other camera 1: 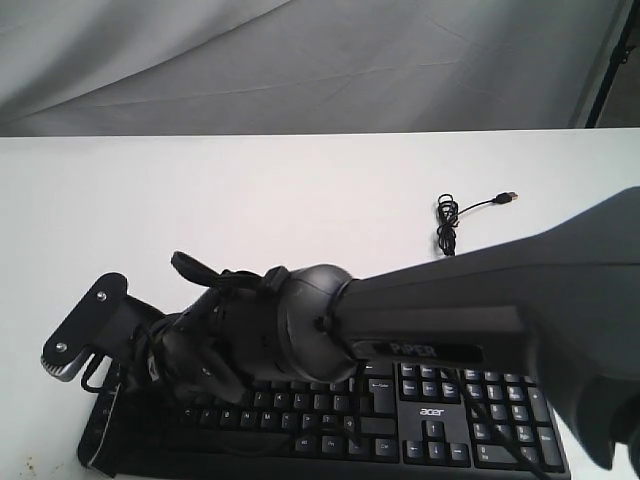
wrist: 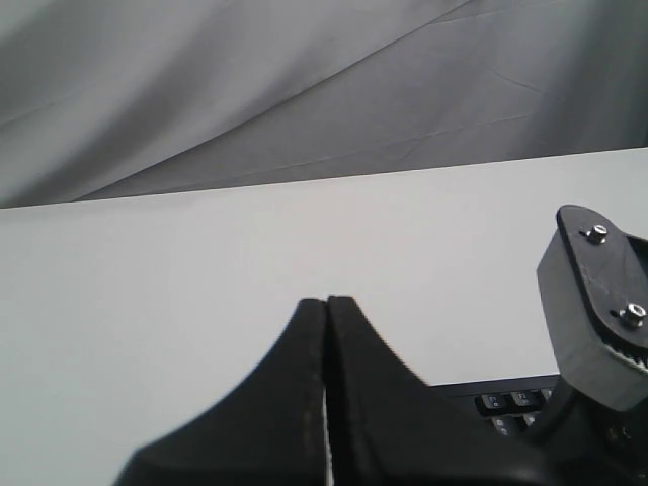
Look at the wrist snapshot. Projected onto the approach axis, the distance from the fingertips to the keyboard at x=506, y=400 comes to one hundred fifty-two millimetres.
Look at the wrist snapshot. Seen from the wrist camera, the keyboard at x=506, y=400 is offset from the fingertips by one hundred thirteen millimetres to the right.
